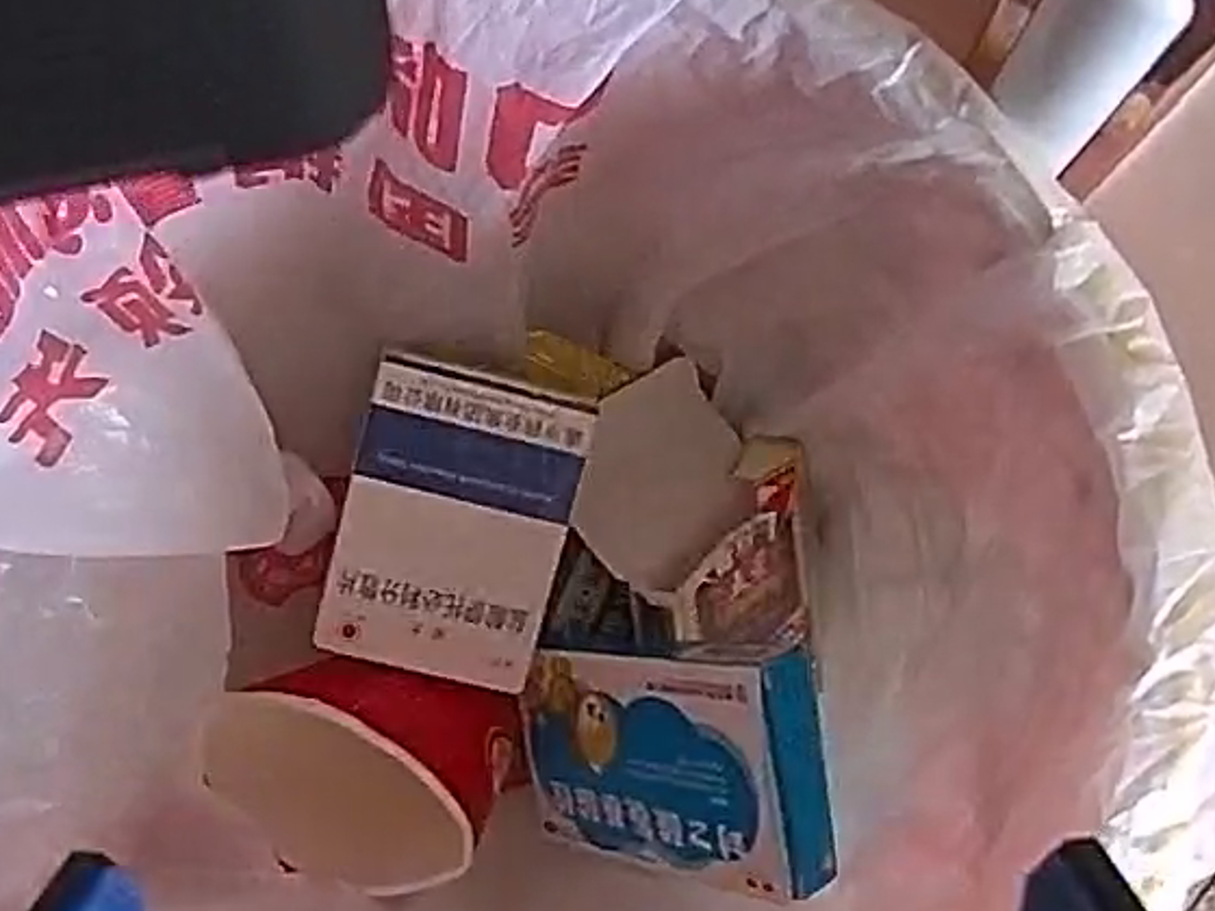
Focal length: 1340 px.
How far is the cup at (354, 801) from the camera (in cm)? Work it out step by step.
Real span ≈ 5.6 cm
Edge pixels: (338, 879), (384, 667)
Apparent span = √((384 − 338)² + (879 − 667)²) = 217 px
Distance from the camera = focal length × real span / apparent span = 1340 × 5.6 / 217 = 34.6 cm
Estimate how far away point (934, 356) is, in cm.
23.6
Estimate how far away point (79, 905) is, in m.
0.101
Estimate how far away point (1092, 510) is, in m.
0.198
